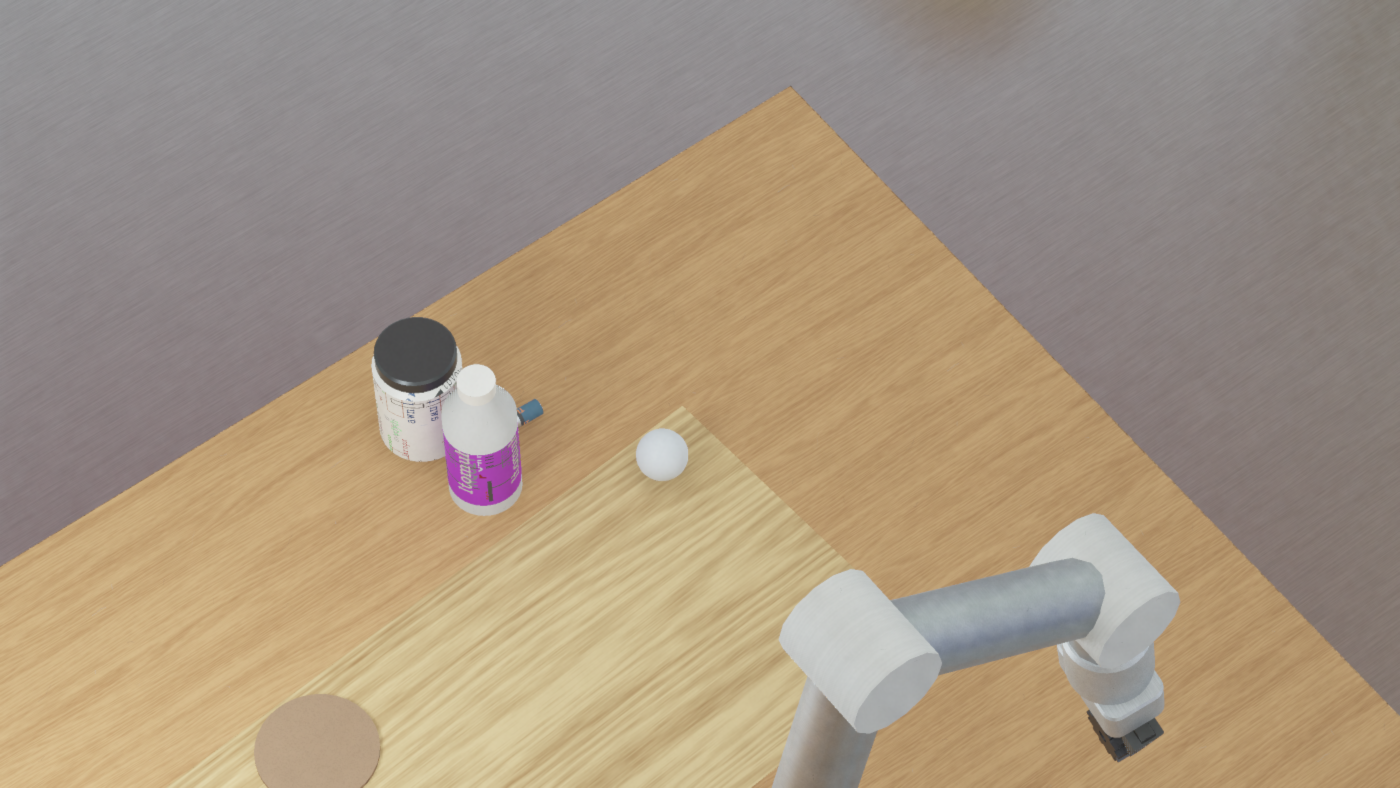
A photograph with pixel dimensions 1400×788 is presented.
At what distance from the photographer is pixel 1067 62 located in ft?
15.418

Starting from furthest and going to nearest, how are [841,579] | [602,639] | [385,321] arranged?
[385,321]
[602,639]
[841,579]

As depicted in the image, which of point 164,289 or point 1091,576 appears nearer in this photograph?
point 1091,576

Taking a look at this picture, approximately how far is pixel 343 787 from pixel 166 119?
61.16 inches

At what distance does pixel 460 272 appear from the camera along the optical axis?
14.925ft

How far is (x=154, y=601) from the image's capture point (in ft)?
11.039

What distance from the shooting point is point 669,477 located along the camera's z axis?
340.2 centimetres

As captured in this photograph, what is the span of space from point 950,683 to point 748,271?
0.423 metres

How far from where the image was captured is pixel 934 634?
107.86 inches

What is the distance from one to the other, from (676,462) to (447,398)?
0.195 meters

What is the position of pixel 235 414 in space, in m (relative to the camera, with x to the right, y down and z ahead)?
(-0.486, 0.021, 4.451)

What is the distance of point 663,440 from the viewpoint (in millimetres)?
3394

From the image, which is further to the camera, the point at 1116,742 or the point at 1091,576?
the point at 1116,742

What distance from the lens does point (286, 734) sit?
3.293 m

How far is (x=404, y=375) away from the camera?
3.344 m

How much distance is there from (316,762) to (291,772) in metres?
0.021

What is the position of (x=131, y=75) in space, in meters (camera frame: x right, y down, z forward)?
(-0.628, -0.352, 4.698)
